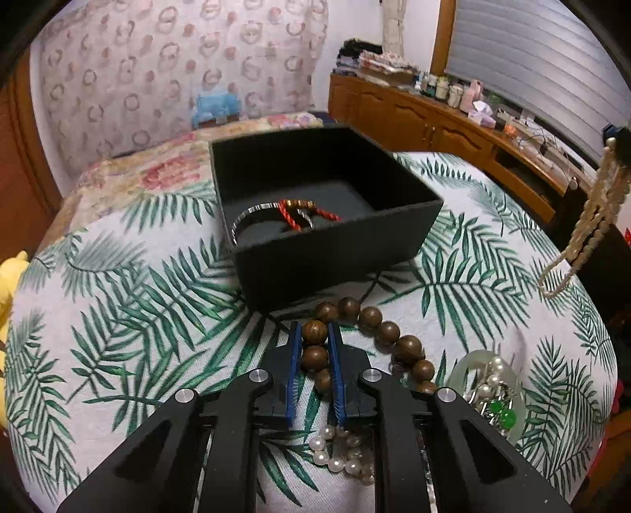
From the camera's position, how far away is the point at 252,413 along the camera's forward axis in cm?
6.2

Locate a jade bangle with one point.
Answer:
(469,364)

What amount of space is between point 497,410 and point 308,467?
0.104 meters

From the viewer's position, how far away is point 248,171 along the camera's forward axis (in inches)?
7.45

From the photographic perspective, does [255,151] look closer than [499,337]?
No

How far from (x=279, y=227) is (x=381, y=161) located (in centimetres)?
9.7

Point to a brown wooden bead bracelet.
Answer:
(389, 334)

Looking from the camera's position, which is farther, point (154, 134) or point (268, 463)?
point (154, 134)

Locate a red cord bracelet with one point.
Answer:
[303,213]

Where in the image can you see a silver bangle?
[247,215]

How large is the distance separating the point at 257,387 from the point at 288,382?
0.011 meters

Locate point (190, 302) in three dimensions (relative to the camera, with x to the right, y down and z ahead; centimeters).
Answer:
(-7.9, 2.2, 13.9)

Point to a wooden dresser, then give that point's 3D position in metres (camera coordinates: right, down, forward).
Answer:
[453,130], at (0.720, -0.718, 0.964)

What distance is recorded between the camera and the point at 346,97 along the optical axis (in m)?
1.582

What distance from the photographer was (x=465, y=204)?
0.782 ft

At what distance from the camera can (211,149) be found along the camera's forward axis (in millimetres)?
152

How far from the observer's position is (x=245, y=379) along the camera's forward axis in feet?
0.243

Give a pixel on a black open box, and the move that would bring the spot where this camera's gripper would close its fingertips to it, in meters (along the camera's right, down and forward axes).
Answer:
[335, 252], offset (0.011, -0.043, -0.007)

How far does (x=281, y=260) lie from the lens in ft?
0.364

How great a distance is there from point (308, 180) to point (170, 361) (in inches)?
7.43

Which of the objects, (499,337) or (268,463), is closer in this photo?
(268,463)

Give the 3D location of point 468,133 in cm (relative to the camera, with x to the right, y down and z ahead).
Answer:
(76.5, -67.2, 89.5)

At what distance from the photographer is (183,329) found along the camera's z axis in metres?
0.127
